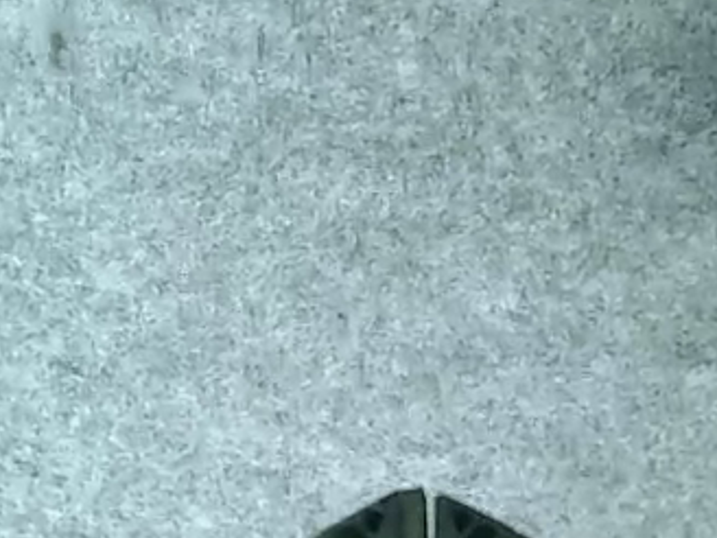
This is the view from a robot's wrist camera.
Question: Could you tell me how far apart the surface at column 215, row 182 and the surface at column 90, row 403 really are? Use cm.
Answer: Straight line: 7 cm.

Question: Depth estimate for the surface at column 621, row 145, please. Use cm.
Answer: It's 22 cm away.

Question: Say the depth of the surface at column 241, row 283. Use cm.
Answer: Roughly 25 cm from the viewpoint.

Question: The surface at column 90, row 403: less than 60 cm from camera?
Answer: Yes

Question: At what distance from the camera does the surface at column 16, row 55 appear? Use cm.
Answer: The surface at column 16, row 55 sits about 25 cm away.

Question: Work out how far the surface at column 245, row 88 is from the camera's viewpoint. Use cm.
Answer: The surface at column 245, row 88 sits about 24 cm away.

